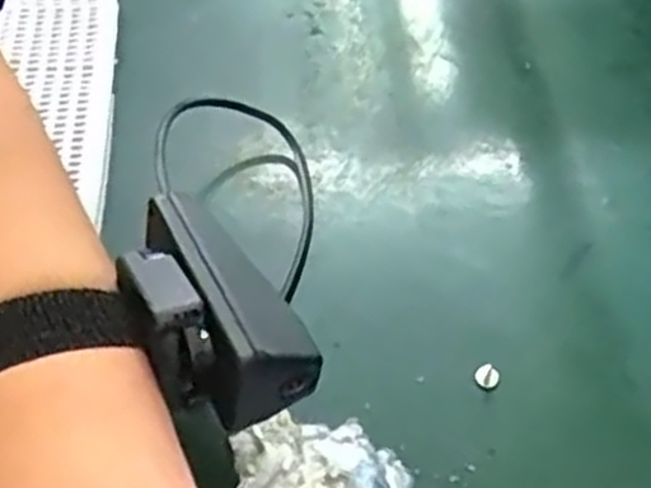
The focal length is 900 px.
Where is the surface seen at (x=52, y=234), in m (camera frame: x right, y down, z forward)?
(-0.080, -0.003, 0.268)

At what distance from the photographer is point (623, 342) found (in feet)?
1.05

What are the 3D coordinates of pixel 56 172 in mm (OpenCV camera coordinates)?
(-87, -23, 295)

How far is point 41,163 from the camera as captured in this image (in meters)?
0.29

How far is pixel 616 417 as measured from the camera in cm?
30.3

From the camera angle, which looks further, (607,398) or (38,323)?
(607,398)

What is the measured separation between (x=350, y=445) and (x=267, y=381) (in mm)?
58

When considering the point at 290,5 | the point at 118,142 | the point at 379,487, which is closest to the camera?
the point at 379,487

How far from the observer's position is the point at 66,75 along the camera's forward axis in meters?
0.41

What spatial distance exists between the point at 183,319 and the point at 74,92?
0.19 m

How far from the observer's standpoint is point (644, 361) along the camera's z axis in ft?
1.03

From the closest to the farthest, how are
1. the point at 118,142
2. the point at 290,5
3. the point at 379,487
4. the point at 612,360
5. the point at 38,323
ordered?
the point at 38,323 < the point at 379,487 < the point at 612,360 < the point at 118,142 < the point at 290,5

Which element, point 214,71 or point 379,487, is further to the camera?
point 214,71

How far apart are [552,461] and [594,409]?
0.081ft

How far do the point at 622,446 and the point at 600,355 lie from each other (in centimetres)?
3.9

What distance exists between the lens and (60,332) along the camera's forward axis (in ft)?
0.78

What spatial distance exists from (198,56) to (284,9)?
0.215 ft

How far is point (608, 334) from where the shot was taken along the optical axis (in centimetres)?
32.6

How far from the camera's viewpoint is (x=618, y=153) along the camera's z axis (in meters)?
0.39

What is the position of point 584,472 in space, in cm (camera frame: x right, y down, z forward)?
(8.4, 7.5, 29.3)

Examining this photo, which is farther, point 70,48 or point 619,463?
point 70,48

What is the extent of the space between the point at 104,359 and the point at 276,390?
49 mm

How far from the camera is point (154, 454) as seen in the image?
223 millimetres
